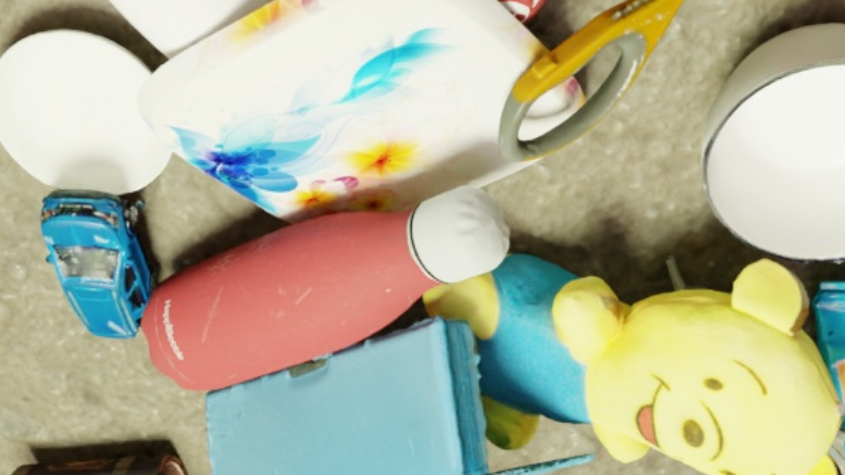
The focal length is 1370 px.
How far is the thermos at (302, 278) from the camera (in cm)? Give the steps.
Opposite edges: (149, 352), (506, 220)
True size across the line of sight ≈ 20.4 cm
Size in pixels = √((506 - 149)² + (352 - 220)²) = 381 px
Distance from the camera = focal length · true size / size in pixels = 1370 · 20.4 / 381 = 73.4 cm
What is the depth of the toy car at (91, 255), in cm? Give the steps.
Opposite edges: (86, 190), (114, 338)
True size across the line of sight ≈ 8.6 cm
Size in pixels = √((114 - 86)² + (338 - 190)²) = 151 px
Distance from the camera = focal length · true size / size in pixels = 1370 · 8.6 / 151 = 78.0 cm
